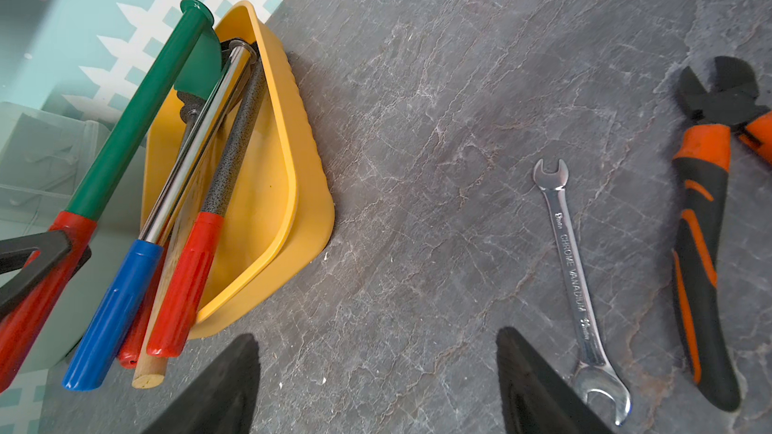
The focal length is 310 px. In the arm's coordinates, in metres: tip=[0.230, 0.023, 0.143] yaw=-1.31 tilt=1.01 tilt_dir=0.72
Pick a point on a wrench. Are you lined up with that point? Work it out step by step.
Wrench: at (572, 277)
Spot straight below the gripper: (499, 341)
Error right in the picture ~ 0.047 m
Error up in the picture ~ 0.034 m
Picture right, in the arm's axes = (cos(yaw), sin(yaw)) = (cos(-1.31), sin(-1.31)) = (0.258, -0.966)
Picture up, in the arm's axes = (-sin(yaw), cos(yaw)) = (0.966, 0.258)
Move = error right * picture right + error up * picture up = 0.047 * (0.258, -0.966) + 0.034 * (0.966, 0.258) = (0.045, -0.037) m
Goal = tip + move = (0.230, 0.023) + (0.045, -0.037) = (0.275, -0.014) m
Length of the move = sqrt(0.045**2 + (-0.037)**2) = 0.058 m
Lined up (within 0.02 m)? 0.058 >= 0.02, so no
